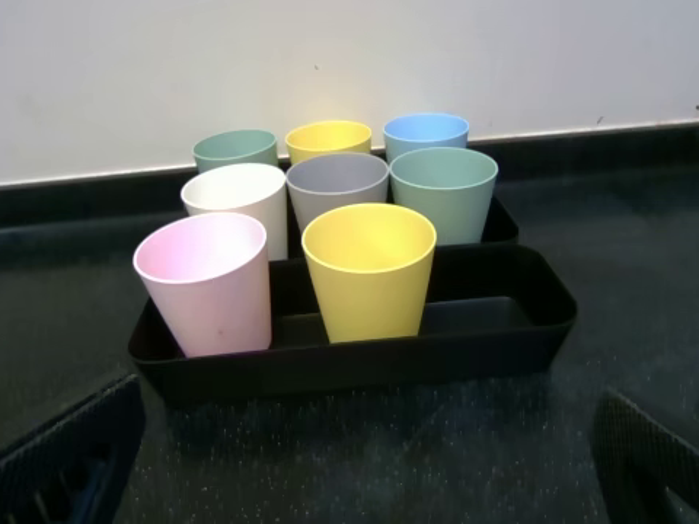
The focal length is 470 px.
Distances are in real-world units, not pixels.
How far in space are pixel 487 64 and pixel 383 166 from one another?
250mm

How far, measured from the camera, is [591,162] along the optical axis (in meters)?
0.576

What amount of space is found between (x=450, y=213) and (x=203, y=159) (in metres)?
0.231

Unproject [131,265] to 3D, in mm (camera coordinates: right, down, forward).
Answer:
(-215, 4, 462)

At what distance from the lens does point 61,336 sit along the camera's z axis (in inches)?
14.87

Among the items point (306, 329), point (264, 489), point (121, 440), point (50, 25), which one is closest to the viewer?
point (121, 440)

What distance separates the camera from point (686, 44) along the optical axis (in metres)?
0.541

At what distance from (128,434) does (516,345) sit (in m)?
0.249

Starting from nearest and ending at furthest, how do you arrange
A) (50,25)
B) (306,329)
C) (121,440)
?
(121,440) → (306,329) → (50,25)

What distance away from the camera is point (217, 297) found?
27.2cm

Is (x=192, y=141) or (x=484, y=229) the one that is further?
(x=192, y=141)

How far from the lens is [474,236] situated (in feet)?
1.252

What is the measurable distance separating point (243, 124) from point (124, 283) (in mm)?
228

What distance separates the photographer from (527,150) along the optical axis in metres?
0.565

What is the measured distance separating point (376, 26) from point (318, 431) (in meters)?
0.423

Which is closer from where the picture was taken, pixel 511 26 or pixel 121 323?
pixel 121 323

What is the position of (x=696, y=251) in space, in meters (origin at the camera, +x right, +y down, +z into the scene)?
(0.314, -0.010, 0.426)

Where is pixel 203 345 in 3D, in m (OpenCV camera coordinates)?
(-0.092, 0.053, 0.295)

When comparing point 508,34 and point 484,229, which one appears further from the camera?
point 508,34

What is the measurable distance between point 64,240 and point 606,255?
1.825 ft

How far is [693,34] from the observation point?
536mm

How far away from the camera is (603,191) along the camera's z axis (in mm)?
536

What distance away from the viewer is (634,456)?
85 mm
